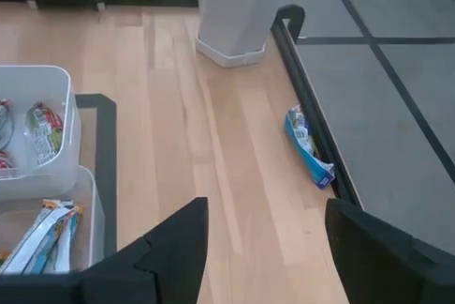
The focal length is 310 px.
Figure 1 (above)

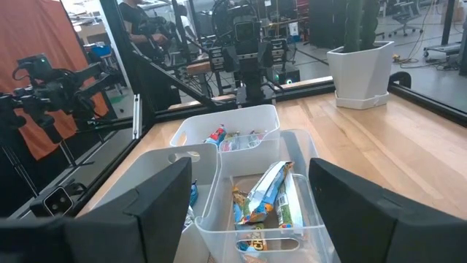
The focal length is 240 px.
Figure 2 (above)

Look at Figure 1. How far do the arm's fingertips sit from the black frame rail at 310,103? Around 16.6 inches
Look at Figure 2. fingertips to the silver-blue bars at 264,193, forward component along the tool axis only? Around 6.7 inches
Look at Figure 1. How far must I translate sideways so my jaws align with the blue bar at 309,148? Right by 3.5 inches
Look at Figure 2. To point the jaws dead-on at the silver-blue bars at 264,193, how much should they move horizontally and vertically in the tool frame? Right by 1.2 inches, down by 5.2 inches
